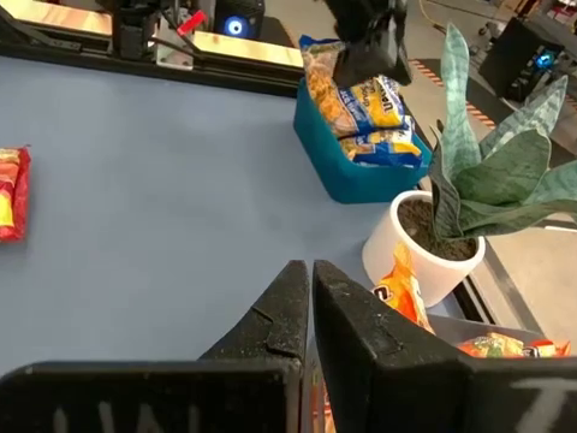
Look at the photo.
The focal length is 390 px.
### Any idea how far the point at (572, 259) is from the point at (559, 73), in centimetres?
roughly 180.3 centimetres

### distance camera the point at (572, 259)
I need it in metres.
roughly 1.916 metres

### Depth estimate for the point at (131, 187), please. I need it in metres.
roughly 0.405 metres

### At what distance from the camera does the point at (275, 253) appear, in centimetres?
roughly 39.8 centimetres

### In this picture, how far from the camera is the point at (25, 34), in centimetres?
roughly 49.0 centimetres

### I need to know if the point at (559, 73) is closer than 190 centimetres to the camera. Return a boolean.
false

